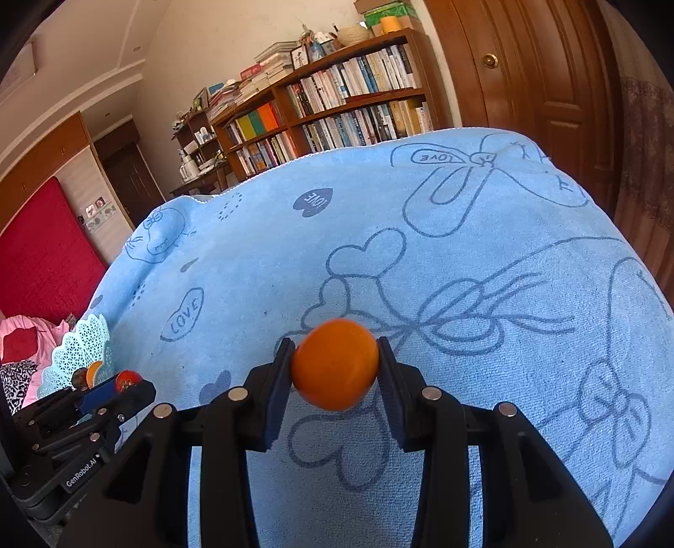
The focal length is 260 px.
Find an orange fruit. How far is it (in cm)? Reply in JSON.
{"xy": [335, 364], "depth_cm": 10.0}
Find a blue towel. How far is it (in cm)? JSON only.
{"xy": [455, 242], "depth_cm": 20.5}
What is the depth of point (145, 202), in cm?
420.2
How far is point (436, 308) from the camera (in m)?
0.169
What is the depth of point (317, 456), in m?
0.121
